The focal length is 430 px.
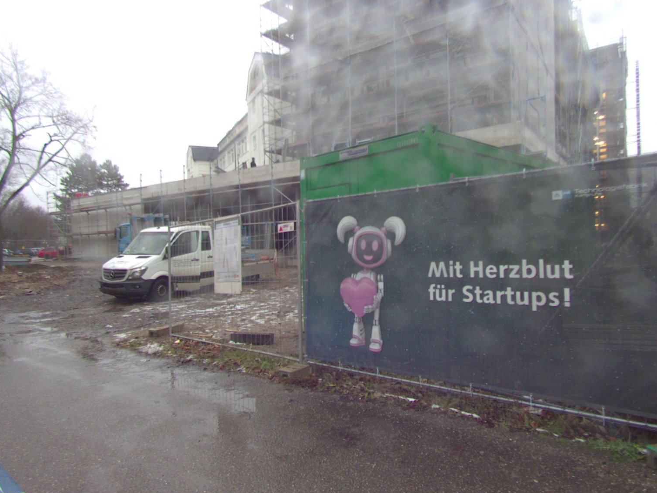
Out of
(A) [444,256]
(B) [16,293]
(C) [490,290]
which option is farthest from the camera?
(B) [16,293]

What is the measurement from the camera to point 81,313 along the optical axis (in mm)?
10890

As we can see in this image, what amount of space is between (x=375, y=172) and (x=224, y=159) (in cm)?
7375

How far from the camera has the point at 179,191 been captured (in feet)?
99.9

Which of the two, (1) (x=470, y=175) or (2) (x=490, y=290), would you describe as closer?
(2) (x=490, y=290)

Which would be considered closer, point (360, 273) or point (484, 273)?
point (484, 273)

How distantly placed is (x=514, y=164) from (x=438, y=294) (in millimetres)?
3620

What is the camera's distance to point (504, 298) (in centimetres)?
353

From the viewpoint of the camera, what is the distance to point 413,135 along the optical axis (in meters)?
5.21

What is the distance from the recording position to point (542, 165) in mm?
7205

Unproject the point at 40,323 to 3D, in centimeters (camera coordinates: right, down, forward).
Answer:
(-640, 166, 960)

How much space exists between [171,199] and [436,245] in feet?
95.9

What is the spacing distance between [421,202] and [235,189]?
84.4 feet

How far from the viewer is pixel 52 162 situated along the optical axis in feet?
70.1

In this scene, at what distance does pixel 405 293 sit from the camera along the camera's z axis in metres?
4.14

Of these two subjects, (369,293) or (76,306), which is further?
(76,306)

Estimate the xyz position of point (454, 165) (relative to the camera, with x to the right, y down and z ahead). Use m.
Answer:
(1.58, -0.99, 5.44)

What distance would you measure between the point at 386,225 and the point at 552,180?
4.68 metres

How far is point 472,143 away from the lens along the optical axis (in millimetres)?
5696

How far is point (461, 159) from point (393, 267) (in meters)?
2.11

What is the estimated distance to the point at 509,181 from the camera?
6.44 m

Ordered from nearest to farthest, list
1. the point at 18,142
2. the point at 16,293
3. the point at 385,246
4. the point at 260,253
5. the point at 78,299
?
the point at 385,246 → the point at 260,253 → the point at 78,299 → the point at 16,293 → the point at 18,142

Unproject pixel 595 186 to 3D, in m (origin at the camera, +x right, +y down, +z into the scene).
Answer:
(5.67, -1.23, 9.23)
